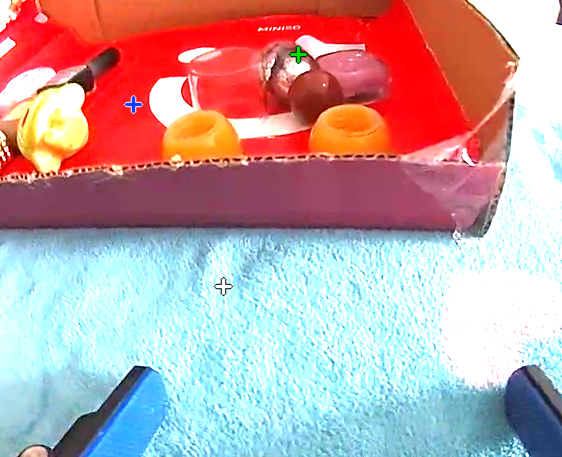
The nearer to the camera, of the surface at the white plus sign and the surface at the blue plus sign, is the surface at the white plus sign.
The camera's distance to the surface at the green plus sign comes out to 204 millimetres.
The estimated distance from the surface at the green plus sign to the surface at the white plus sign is 131 millimetres.
